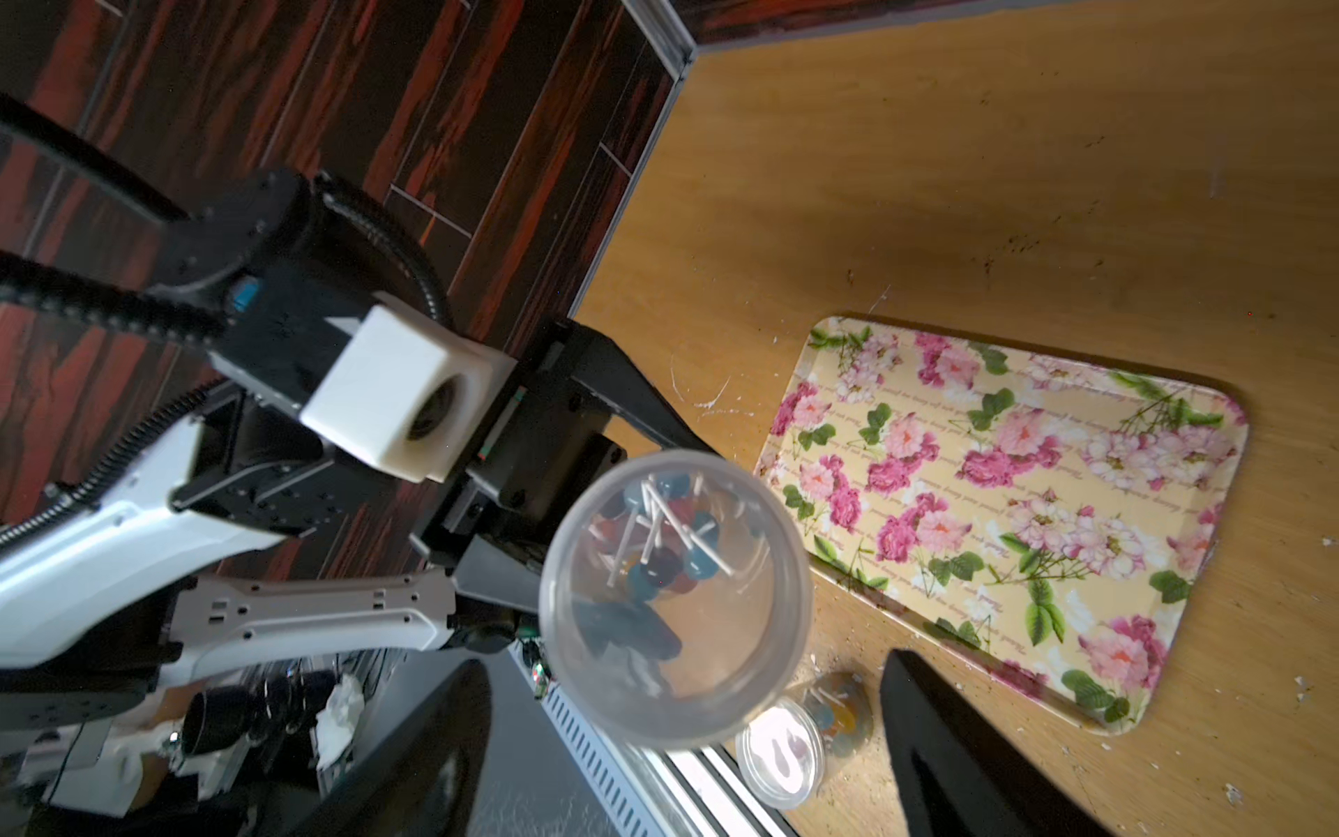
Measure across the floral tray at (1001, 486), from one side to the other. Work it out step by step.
True size: about 21.1 cm
Edges: (930, 638), (1045, 355)
Apparent size = sqrt((1045 - 930)^2 + (638 - 355)^2) = 305 px
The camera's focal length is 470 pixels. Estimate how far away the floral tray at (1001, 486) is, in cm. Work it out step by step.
Depth = focal length * true size / apparent size = 470 * 21.1 / 305 = 32.5 cm
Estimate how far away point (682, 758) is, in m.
0.439
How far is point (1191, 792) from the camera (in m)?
0.260
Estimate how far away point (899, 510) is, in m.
0.382
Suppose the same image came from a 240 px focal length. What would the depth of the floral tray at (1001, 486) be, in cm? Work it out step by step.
Depth = focal length * true size / apparent size = 240 * 21.1 / 305 = 16.6 cm
